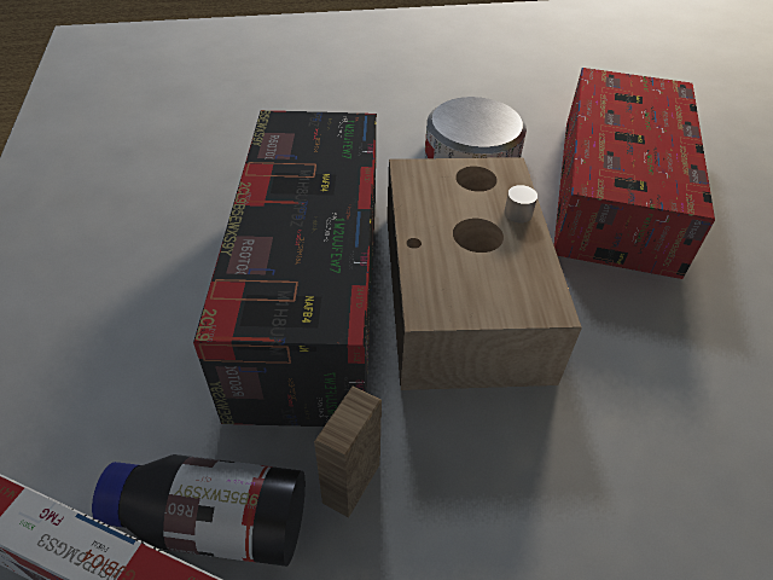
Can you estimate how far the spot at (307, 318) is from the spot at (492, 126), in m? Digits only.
0.286
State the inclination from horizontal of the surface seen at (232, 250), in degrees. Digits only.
0
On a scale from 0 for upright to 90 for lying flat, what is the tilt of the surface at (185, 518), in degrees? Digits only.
51
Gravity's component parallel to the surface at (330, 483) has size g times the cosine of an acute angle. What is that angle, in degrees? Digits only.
0
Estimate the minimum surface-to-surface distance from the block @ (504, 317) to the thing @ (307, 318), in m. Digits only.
0.010
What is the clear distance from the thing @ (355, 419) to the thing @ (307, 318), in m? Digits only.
0.016
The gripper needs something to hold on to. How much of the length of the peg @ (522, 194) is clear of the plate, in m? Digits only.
0.016
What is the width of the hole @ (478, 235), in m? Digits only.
0.033
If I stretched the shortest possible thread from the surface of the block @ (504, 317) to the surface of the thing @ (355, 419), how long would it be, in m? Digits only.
0.050
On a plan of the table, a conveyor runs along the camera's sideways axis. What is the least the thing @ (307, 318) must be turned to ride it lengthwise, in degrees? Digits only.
89
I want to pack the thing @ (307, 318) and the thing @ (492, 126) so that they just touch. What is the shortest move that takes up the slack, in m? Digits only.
0.064
